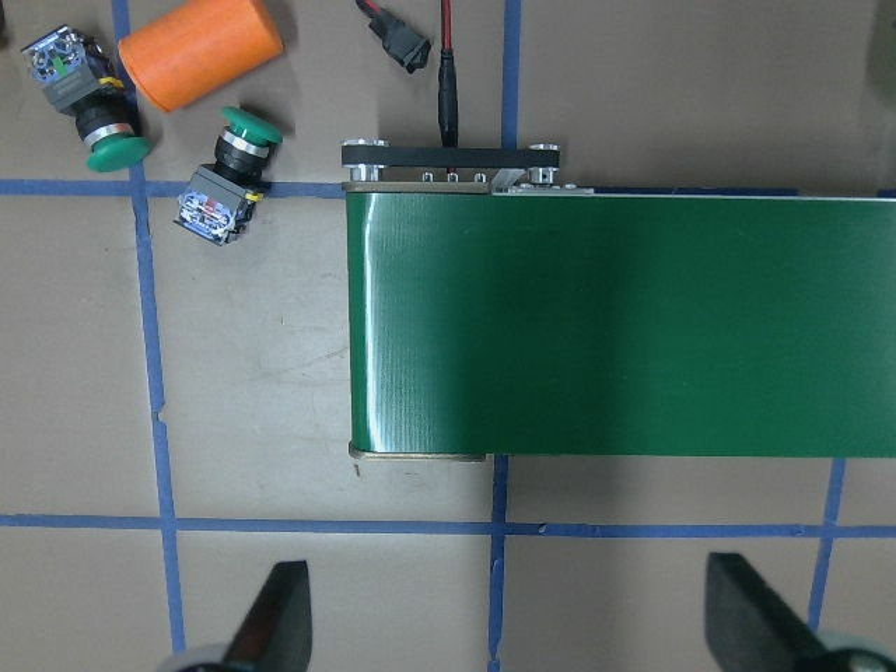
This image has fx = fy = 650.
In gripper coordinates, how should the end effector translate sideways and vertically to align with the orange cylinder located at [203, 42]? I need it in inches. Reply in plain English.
The in-plane displacement from the gripper axis to the orange cylinder located at [203, 42] amounts to 6.0 inches to the left and 7.8 inches up.
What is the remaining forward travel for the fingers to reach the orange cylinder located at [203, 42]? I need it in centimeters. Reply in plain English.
Counting only the direction the gripper points, the orange cylinder located at [203, 42] is ahead of the jaw tips by 22.4 centimeters.
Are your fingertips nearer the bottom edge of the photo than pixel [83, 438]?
Yes.
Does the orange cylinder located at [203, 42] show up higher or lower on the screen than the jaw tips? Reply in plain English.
The orange cylinder located at [203, 42] is higher in the 2D image.
